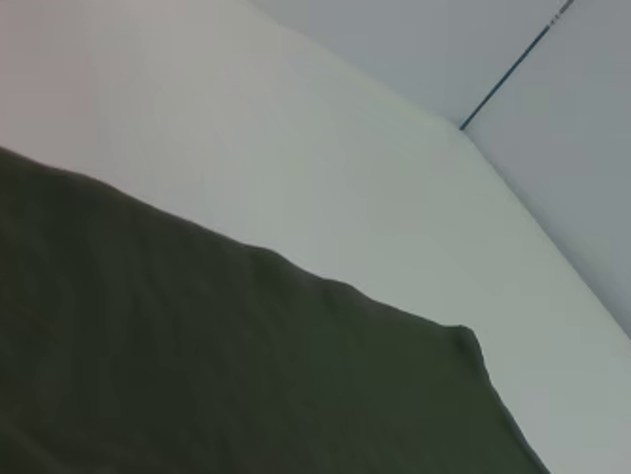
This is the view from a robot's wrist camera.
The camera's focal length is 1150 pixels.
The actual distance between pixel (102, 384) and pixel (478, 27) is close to 84 centimeters.
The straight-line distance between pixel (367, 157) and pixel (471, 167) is 26 centimeters.
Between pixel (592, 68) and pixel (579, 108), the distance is 4 centimeters.
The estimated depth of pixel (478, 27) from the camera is 118 centimeters.
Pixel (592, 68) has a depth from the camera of 117 centimeters.
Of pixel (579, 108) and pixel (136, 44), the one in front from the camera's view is pixel (136, 44).
